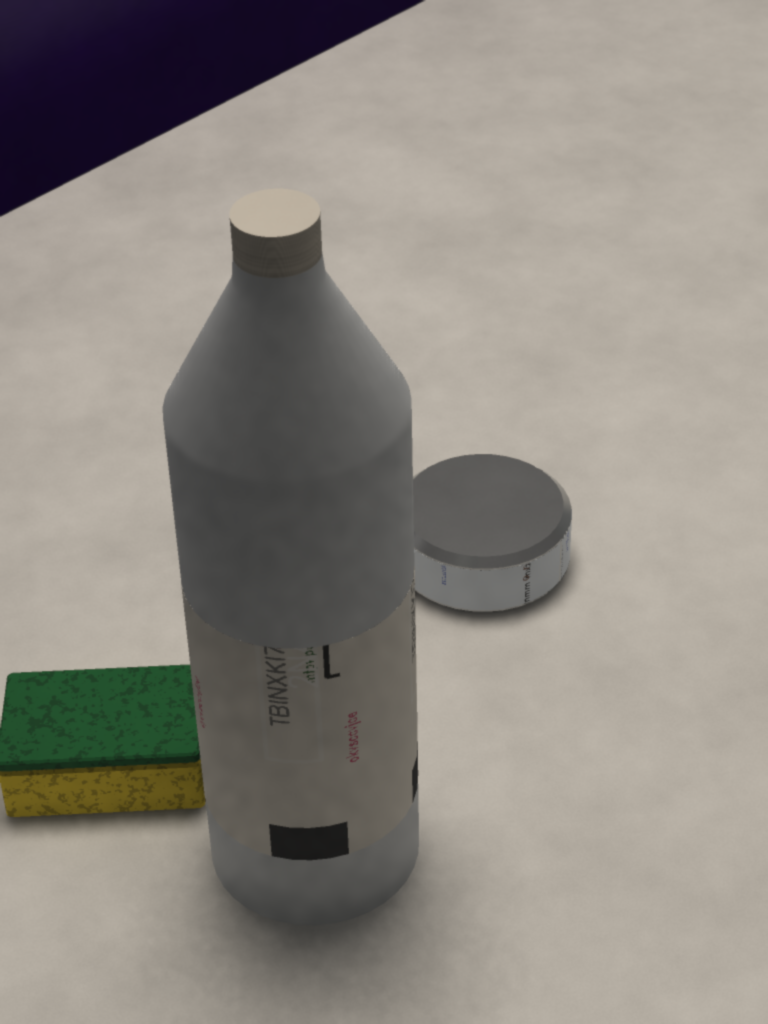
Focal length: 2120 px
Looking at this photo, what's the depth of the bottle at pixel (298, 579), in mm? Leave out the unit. 744
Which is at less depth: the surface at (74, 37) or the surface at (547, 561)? surface at (547, 561)
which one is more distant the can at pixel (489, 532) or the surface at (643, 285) surface at (643, 285)
